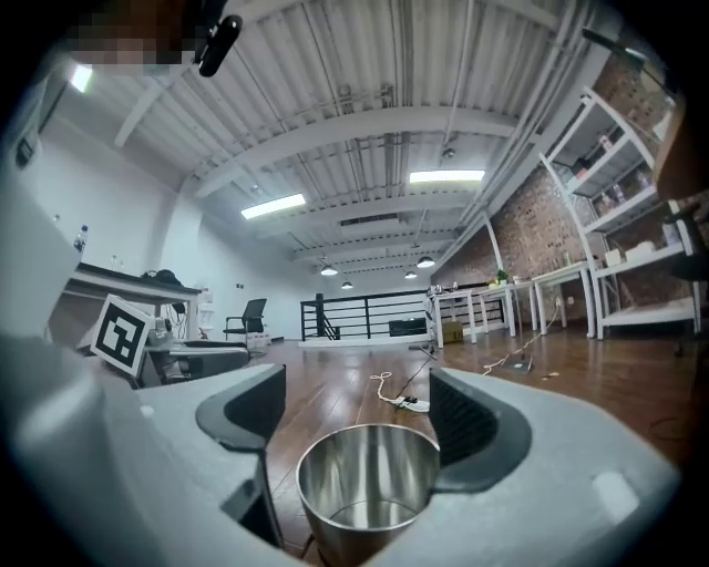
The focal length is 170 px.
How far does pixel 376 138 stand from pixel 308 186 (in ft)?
4.882

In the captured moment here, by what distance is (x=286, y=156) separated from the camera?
5.954 ft

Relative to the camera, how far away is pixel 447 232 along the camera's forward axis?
481.6cm

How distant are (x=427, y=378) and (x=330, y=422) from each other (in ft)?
2.750

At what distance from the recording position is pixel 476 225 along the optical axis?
3.575m

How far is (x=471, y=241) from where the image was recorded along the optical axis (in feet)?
13.379

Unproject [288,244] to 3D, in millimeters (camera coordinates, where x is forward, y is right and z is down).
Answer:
(4956, -2111, -1269)

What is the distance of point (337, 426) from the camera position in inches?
26.45

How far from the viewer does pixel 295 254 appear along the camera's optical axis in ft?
17.977

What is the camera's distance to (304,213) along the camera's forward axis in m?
3.624

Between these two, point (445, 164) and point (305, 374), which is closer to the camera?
point (305, 374)

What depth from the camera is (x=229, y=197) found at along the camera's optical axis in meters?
2.677

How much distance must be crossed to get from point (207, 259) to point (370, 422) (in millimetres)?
3607

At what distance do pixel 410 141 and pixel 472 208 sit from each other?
7.353ft

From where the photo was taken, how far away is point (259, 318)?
2501mm

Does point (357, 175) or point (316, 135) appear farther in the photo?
point (357, 175)

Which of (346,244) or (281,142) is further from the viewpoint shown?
(346,244)

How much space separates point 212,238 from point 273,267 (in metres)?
1.936

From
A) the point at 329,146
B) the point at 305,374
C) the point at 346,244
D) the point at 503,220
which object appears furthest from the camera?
the point at 346,244

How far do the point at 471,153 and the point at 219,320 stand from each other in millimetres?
5440

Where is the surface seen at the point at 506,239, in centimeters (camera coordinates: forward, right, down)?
(265.5, 304.2, -91.0)

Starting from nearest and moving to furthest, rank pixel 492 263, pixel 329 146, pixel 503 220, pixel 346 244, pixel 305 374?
pixel 305 374 < pixel 329 146 < pixel 503 220 < pixel 492 263 < pixel 346 244

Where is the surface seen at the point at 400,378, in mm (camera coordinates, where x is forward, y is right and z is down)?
(1269, 369, 780)
